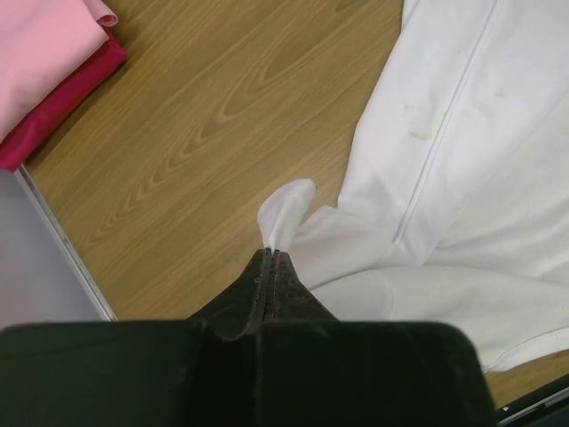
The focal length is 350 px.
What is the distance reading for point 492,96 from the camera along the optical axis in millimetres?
307

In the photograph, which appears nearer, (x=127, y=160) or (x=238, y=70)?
(x=238, y=70)

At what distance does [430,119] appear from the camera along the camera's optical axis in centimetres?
31.9

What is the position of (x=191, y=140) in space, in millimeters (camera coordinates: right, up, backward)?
(-105, 86, -382)

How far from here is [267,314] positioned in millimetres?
82

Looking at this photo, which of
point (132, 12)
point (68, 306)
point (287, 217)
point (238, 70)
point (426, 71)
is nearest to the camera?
point (287, 217)

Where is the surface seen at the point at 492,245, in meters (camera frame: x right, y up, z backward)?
(0.184, -0.024, -0.310)

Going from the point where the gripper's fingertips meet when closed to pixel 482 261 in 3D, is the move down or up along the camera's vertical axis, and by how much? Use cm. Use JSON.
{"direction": "down", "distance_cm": 2.3}

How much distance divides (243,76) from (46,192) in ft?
0.95

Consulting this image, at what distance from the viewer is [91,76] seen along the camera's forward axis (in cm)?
37.6

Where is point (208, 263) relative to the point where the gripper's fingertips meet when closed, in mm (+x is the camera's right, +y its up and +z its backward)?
(-81, -34, -234)

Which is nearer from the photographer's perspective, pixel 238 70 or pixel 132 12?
pixel 238 70

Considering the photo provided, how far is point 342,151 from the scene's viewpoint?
1.123 feet

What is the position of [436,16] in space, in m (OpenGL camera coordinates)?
(0.137, 0.185, -0.315)

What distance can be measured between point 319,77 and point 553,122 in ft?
0.69

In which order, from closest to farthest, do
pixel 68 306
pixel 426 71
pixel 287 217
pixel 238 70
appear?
pixel 287 217
pixel 426 71
pixel 238 70
pixel 68 306

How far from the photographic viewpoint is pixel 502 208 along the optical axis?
307 millimetres

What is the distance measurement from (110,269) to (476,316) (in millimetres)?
390

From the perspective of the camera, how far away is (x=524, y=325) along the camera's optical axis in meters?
0.28

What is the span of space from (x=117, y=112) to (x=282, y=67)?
0.662ft

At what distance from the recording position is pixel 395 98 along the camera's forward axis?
0.33 m

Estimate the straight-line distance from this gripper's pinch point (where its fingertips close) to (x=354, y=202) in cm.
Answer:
20.3

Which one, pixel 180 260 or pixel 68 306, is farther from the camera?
pixel 68 306

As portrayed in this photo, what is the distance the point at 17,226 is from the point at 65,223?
0.222ft

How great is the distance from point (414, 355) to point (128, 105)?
0.44m

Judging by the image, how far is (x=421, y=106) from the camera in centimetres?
32.1

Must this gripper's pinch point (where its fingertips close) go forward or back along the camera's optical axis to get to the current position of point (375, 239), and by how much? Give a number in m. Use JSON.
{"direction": "forward", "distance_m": 0.167}
